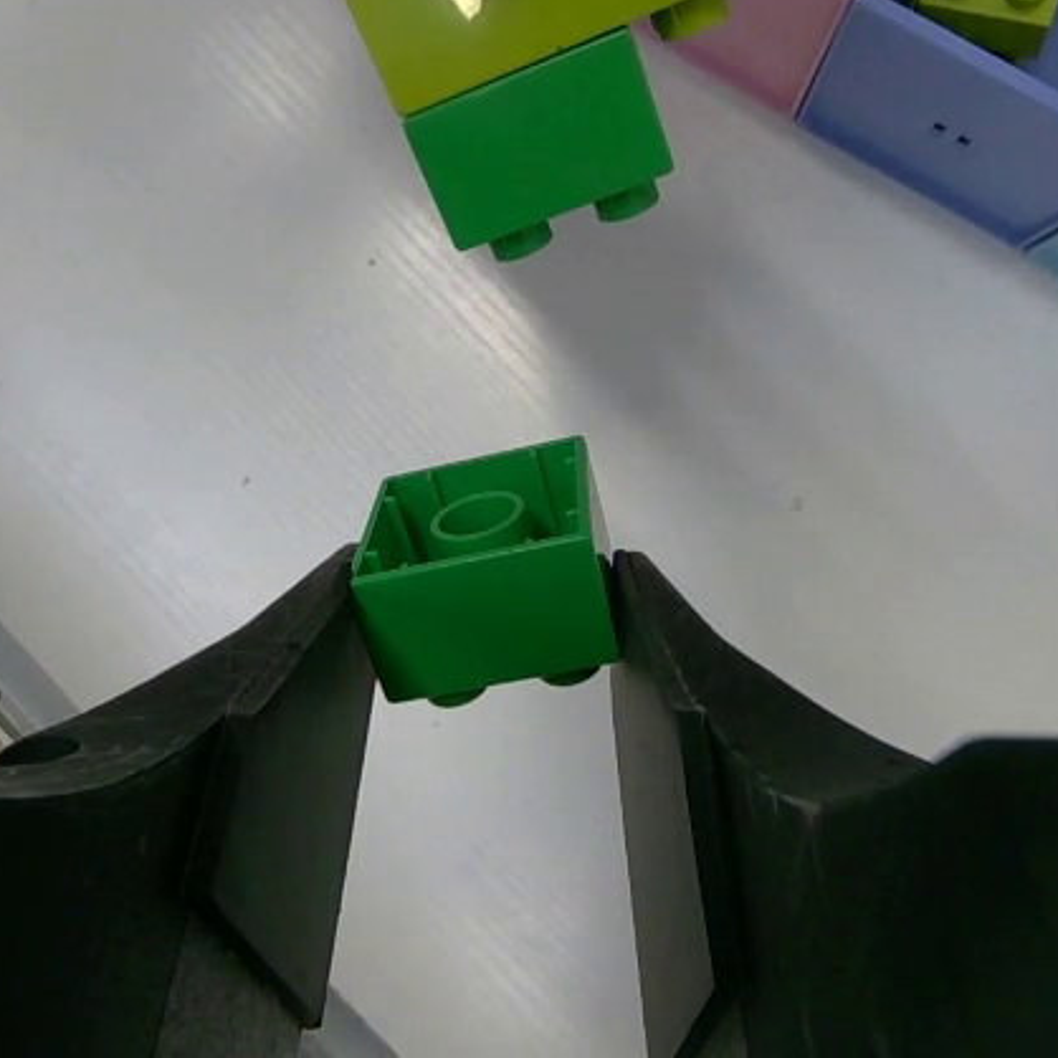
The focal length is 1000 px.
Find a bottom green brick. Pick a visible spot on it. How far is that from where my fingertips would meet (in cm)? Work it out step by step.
Where the fingertips would meet: at (491, 571), depth ≈ 14.9 cm
Bottom green brick: at (550, 140), depth ≈ 12.8 cm
Ahead = object depth - fingertip depth = 12.8 - 14.9 = -2.1 cm
Right of the fingertips ≈ 0.8 cm
Down from the fingertips ≈ -5.8 cm
Straight-line distance = √(ahead² + right² + down²) = √((-2.1)² + 0.8² + (-5.8)²) = 6.2 cm
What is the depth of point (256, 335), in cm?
29.7
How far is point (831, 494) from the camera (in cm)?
28.1
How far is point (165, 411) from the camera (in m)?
0.299
